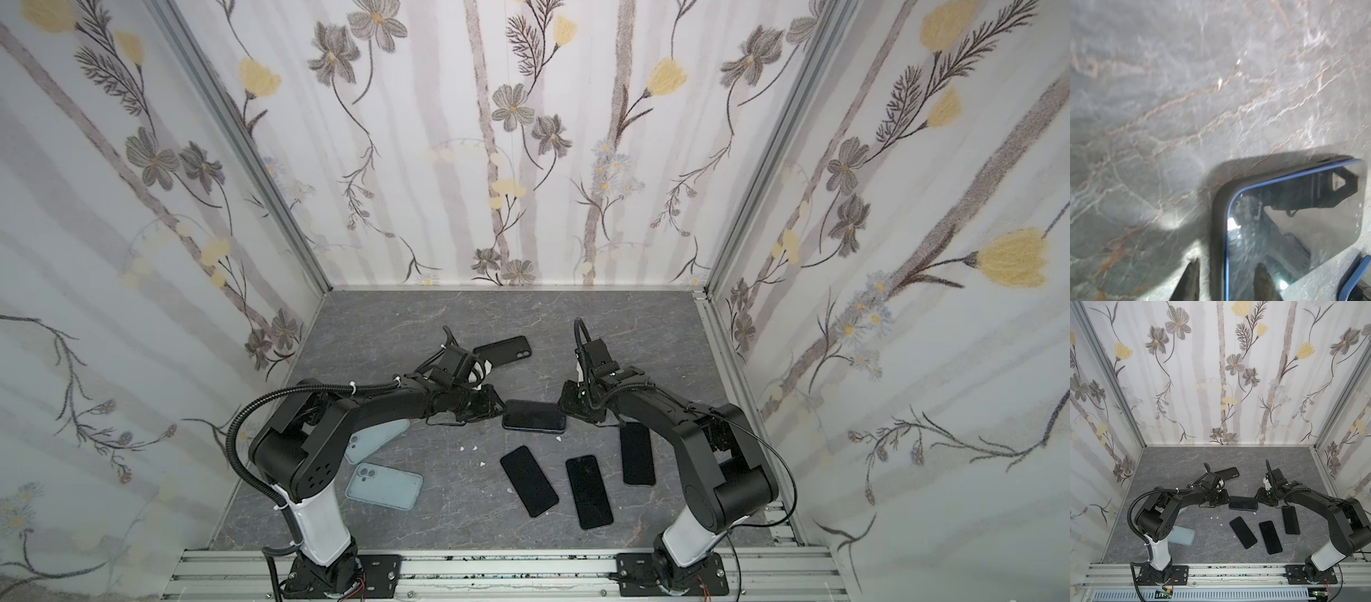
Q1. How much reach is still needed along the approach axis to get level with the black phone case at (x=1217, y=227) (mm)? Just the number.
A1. 18

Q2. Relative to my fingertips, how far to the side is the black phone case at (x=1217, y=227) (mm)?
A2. left by 4

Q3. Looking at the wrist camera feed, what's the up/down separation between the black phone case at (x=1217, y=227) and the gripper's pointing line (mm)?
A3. up by 8

